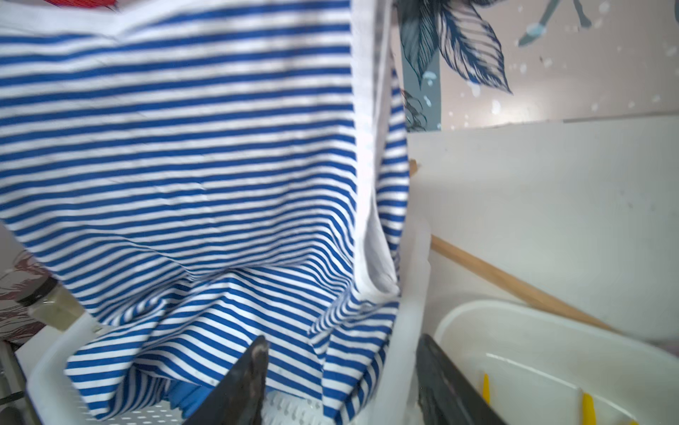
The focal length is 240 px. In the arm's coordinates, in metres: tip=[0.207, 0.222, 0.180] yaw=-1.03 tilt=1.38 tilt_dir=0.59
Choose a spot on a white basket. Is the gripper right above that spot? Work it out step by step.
White basket: pixel (60, 404)
Going straight down, the gripper lands at: (375, 409)
Error right in the image ≈ -0.263 m
Error up in the image ≈ 0.018 m
Image right, in the arm's axes = (cos(yaw), sin(yaw)) = (cos(-1.03), sin(-1.03)) = (0.515, -0.857)
Image up, in the arm's axes = (-sin(yaw), cos(yaw)) = (0.857, 0.515)
Move = error right * image right + error up * image up = -0.263 * (0.515, -0.857) + 0.018 * (0.857, 0.515) = (-0.120, 0.235) m
New position = tip + move = (0.207, 0.222) + (-0.120, 0.235) = (0.087, 0.457) m
Distance to move = sqrt((-0.120)^2 + 0.235^2) = 0.264 m
Lined up (within 0.02 m)? 0.264 >= 0.02, so no
